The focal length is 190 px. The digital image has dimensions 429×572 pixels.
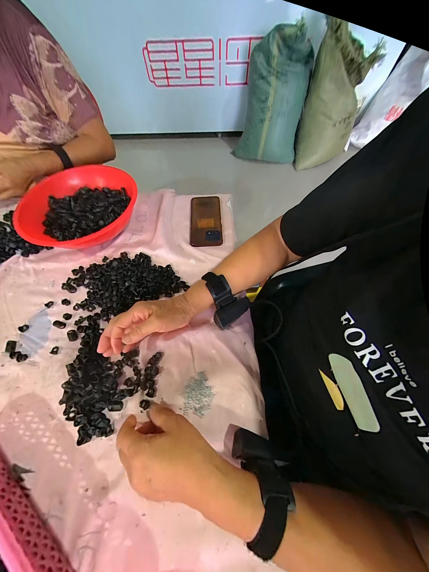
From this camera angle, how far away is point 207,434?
0.279 m

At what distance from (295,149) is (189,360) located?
1745mm

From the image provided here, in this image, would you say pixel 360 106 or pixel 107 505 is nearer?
pixel 107 505

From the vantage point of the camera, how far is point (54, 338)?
0.350 meters

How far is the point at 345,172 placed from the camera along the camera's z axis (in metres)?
0.263

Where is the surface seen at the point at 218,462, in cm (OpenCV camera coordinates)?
(0.5, 19.3, 20.7)

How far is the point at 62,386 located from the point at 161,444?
0.208 metres

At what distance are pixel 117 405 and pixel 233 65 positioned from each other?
6.888ft

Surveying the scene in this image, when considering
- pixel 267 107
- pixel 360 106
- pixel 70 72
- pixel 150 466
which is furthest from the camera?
pixel 360 106

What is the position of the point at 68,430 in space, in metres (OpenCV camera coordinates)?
(-0.220, 0.218, 0.286)

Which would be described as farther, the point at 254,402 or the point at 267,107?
the point at 267,107

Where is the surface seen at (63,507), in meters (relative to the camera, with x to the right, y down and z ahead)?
(-0.200, 0.293, 0.250)

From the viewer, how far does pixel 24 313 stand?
37.5 centimetres

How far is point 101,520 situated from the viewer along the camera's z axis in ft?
0.792

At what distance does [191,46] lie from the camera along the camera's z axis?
1.303m

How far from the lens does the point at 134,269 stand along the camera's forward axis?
1.299ft

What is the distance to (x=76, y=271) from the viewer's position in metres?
0.414

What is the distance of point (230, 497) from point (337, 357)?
0.188 m

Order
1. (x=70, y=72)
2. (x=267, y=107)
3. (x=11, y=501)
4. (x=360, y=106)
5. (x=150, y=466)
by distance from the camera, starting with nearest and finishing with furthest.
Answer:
(x=150, y=466)
(x=11, y=501)
(x=70, y=72)
(x=267, y=107)
(x=360, y=106)

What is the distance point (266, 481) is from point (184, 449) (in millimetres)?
97

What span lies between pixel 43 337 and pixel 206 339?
0.303 m

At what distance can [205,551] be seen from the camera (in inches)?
8.81
